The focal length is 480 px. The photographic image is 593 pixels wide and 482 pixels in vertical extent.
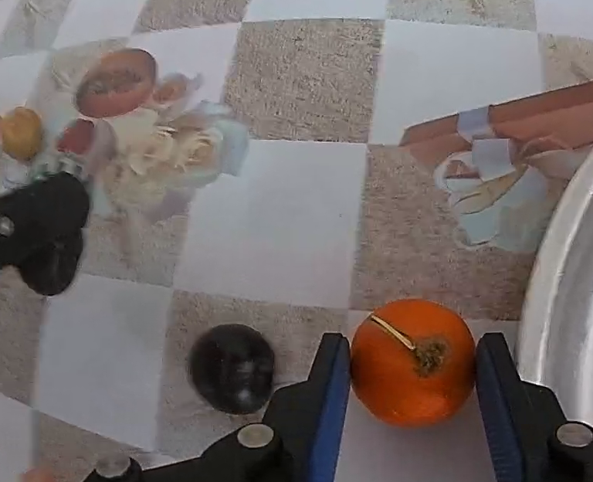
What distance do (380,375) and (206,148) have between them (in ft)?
0.385

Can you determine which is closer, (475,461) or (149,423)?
(475,461)

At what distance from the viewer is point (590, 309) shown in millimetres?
128

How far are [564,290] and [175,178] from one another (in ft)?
0.491

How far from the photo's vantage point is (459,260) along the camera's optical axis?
151 mm

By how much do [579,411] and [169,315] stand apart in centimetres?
14.6

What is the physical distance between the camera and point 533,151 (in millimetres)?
155

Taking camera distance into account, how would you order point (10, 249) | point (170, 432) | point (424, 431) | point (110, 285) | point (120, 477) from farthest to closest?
1. point (110, 285)
2. point (170, 432)
3. point (424, 431)
4. point (10, 249)
5. point (120, 477)

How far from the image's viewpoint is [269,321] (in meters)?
0.162

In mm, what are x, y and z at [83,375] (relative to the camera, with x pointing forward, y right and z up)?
(176, -89, -54)

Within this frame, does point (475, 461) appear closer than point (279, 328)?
Yes

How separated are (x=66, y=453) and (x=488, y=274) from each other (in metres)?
0.181

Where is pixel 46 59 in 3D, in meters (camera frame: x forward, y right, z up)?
(0.243, -0.157, 0.103)

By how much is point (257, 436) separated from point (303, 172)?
112mm

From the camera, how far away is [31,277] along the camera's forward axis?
0.137m

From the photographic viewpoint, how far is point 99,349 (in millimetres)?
177

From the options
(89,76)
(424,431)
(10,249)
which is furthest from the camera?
(89,76)

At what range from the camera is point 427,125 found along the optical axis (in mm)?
169

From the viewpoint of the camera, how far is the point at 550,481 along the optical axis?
6.4 centimetres

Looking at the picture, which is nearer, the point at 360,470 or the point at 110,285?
the point at 360,470

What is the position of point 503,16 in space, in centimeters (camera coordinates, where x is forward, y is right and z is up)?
(17.5, 8.6, 9.9)

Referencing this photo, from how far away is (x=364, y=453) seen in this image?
0.141m

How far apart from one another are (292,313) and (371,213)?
0.044 meters
